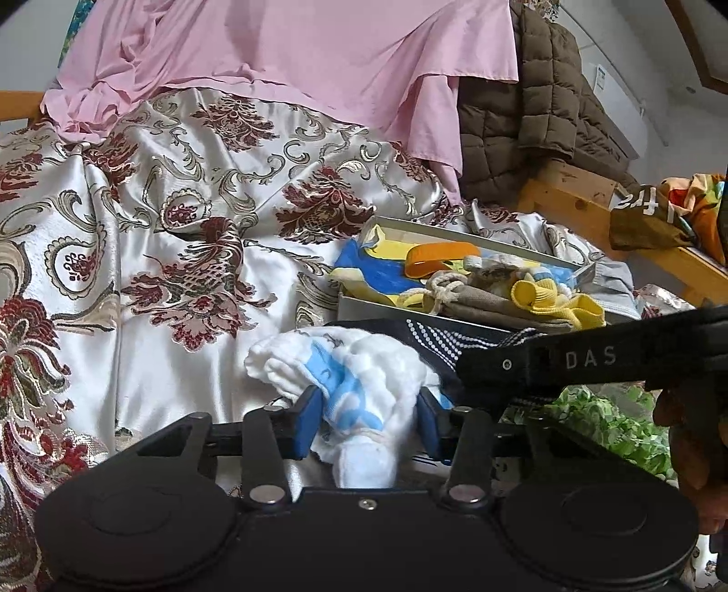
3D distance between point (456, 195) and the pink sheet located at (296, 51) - 23.2 inches
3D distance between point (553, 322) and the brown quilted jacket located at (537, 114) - 25.3 inches
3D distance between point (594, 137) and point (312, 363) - 39.6 inches
